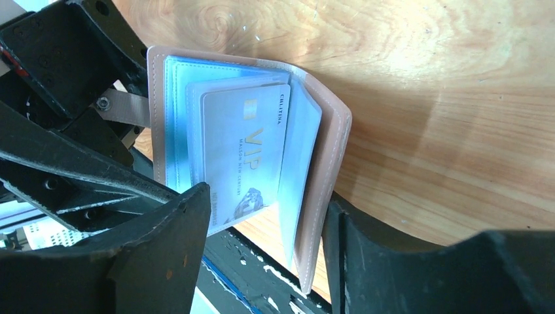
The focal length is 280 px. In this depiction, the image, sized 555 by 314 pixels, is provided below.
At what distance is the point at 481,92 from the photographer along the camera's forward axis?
0.106 m

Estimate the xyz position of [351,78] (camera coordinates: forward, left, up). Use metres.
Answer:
(0.141, -0.039, 0.039)

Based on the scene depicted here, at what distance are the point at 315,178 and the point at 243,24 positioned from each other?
0.119 m

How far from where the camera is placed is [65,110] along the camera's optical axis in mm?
153

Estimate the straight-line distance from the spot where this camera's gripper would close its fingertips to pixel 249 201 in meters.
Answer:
0.021

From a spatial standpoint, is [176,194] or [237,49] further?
[237,49]

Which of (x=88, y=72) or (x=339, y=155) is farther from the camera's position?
(x=88, y=72)

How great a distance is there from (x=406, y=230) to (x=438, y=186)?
0.095 feet

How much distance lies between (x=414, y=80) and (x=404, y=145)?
2.9 centimetres

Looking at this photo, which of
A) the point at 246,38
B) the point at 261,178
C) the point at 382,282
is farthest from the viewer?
the point at 246,38

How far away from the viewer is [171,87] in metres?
0.145

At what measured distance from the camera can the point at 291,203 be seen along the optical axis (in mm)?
149

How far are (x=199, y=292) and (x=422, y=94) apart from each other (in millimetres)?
328

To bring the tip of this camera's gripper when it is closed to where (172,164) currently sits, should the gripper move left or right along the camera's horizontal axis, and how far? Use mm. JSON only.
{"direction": "left", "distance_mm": 52}

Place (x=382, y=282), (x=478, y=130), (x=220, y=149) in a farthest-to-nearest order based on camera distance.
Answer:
(x=220, y=149) → (x=478, y=130) → (x=382, y=282)

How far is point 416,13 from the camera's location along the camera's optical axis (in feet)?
0.375

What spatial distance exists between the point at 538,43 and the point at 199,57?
139 mm

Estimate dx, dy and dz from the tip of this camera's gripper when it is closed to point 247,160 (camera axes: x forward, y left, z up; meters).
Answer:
(0.003, 0.009, 0.015)

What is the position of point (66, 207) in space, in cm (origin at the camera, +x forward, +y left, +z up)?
(15.3, 11.4, -2.9)

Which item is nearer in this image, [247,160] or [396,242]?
[396,242]

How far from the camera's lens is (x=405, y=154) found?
0.131m

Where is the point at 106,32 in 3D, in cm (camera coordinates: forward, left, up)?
(15.7, 9.5, 6.9)

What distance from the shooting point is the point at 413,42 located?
118mm

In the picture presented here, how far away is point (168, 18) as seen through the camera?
24.7 cm

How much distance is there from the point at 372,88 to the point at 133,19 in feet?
0.908

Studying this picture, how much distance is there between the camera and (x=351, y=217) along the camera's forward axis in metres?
0.095

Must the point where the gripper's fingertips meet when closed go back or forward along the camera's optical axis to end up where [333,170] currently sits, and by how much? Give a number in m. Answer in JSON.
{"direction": "back", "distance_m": 0.029}
